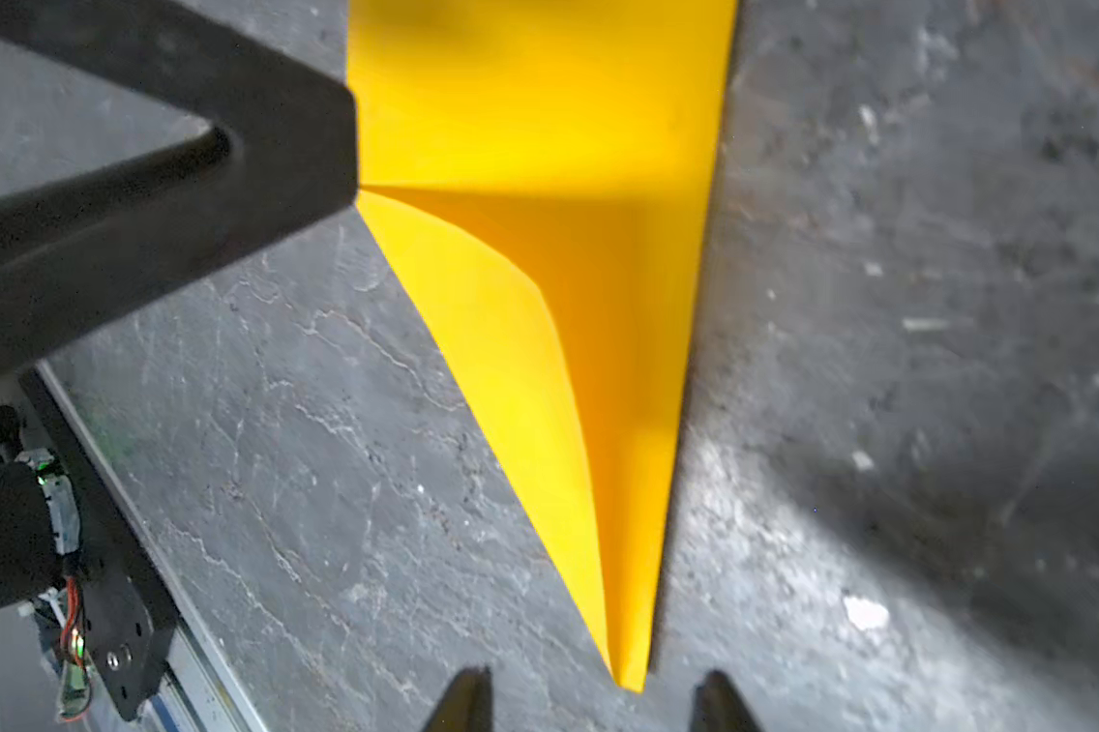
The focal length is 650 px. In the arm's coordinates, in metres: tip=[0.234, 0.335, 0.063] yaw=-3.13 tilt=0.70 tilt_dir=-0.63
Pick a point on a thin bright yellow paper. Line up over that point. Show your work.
Thin bright yellow paper: pixel (571, 167)
Going straight down, the gripper lands at: (723, 566)
Error right in the image: about -0.033 m
Error up in the image: about 0.079 m
Image right, in the arm's axes = (cos(yaw), sin(yaw)) = (cos(-3.13), sin(-3.13)) = (-1.000, -0.012)
Image up, in the arm's axes = (-sin(yaw), cos(yaw)) = (0.012, -1.000)
Move = error right * image right + error up * image up = -0.033 * (-1.000, -0.012) + 0.079 * (0.012, -1.000) = (0.034, -0.079) m
Goal = tip + move = (0.234, 0.335) + (0.034, -0.079) = (0.268, 0.256) m
Distance to move = sqrt(0.034^2 + (-0.079)^2) = 0.086 m
Lined up before the move (within 0.02 m)? 0.086 >= 0.02, so no
